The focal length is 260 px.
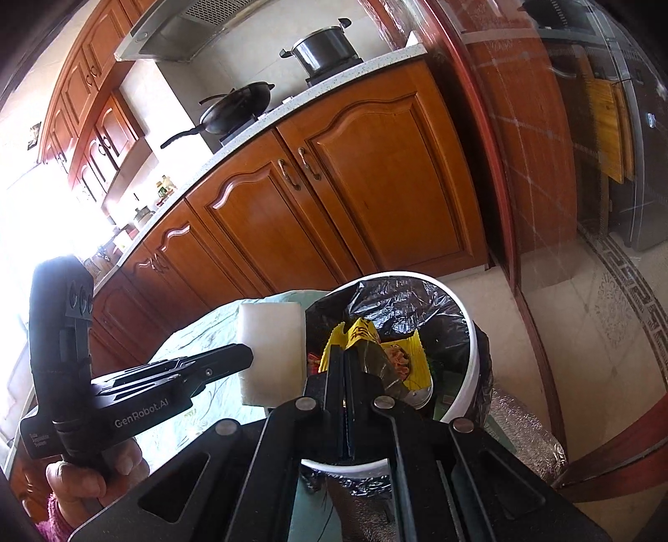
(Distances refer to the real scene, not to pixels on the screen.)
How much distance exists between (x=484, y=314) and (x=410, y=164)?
0.51 metres

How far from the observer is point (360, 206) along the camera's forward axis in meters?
0.75

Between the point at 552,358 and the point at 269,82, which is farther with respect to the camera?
the point at 269,82

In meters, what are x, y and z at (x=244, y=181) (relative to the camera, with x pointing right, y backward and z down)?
(-0.307, -0.737, -0.337)

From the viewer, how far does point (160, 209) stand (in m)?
0.84

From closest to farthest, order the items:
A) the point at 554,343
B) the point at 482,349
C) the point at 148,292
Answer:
1. the point at 482,349
2. the point at 554,343
3. the point at 148,292

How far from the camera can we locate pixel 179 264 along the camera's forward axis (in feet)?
3.46

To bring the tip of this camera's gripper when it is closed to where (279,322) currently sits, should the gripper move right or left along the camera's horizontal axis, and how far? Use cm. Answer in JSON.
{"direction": "left", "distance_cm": 4.6}

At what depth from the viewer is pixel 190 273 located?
1076mm

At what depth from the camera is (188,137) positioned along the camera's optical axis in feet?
2.97

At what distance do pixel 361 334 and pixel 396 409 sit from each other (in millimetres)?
55

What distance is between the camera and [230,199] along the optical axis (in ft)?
2.59

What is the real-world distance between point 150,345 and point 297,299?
1.46 meters

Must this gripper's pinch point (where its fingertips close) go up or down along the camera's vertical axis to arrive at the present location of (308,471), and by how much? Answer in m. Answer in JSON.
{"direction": "down", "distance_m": 0.126}

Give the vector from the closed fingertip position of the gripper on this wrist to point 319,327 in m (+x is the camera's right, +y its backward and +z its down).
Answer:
(-0.025, -0.162, 0.010)

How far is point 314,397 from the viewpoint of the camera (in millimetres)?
90

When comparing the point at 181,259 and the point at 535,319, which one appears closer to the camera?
the point at 535,319

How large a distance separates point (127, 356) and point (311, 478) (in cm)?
158.2

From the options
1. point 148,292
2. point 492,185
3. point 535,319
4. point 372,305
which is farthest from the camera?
point 148,292

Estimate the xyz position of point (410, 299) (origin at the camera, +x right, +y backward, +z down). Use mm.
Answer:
(68, -242, 13)

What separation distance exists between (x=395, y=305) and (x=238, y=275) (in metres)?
0.92

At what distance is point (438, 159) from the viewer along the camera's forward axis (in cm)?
60.9

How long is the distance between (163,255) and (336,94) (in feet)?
3.43

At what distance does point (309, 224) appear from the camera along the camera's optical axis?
2.687 feet

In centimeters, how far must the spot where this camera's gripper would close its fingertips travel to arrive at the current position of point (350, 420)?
5.3

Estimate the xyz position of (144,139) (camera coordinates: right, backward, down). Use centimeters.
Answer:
(-108.3, -93.5, -81.4)
